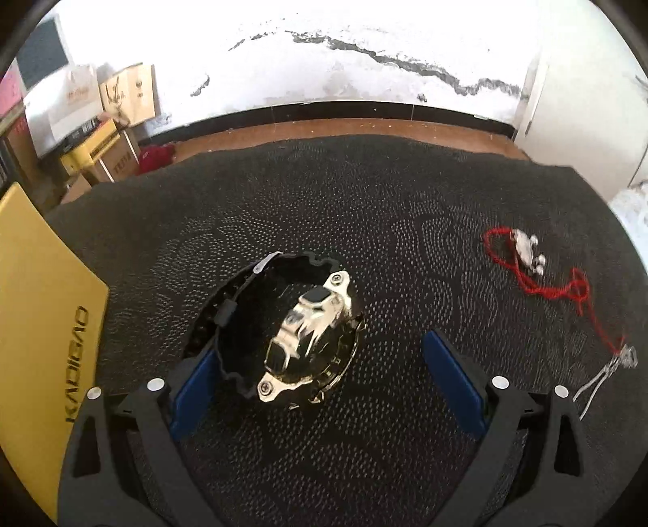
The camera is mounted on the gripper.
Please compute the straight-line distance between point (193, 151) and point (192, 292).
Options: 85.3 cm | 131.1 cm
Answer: 131.1 cm
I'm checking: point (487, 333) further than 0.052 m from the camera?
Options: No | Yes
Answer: Yes
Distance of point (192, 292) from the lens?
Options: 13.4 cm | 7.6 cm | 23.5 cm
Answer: 13.4 cm
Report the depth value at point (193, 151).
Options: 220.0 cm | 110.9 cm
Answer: 110.9 cm
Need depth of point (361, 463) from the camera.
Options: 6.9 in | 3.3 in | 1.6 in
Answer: 3.3 in
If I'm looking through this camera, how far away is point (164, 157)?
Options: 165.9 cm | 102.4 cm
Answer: 102.4 cm
